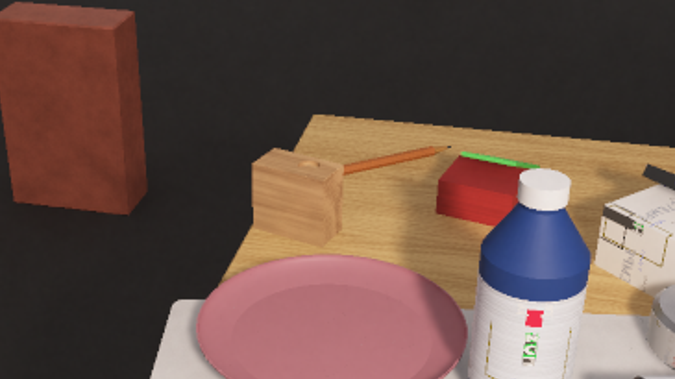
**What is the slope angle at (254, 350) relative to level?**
0°.

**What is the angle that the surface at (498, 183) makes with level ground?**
2°.

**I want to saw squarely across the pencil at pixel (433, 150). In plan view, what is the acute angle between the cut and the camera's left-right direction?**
61°.

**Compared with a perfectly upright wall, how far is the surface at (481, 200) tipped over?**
1°.

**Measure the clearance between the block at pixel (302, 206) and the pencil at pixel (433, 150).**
2.8 inches.

